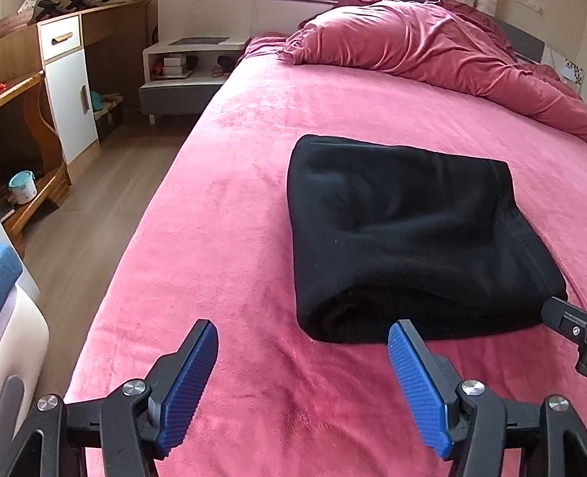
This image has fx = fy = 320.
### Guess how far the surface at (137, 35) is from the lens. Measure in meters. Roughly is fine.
The camera is 1.39 meters from the surface at (137, 35).

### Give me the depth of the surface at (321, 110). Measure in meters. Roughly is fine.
Around 0.60 meters.

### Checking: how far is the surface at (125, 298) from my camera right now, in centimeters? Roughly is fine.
Somewhere near 26 centimeters.

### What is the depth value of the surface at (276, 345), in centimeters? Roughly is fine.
Looks like 25 centimeters.

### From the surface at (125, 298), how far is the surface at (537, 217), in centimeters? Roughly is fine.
roughly 57 centimeters

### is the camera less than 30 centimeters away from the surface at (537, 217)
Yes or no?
No.

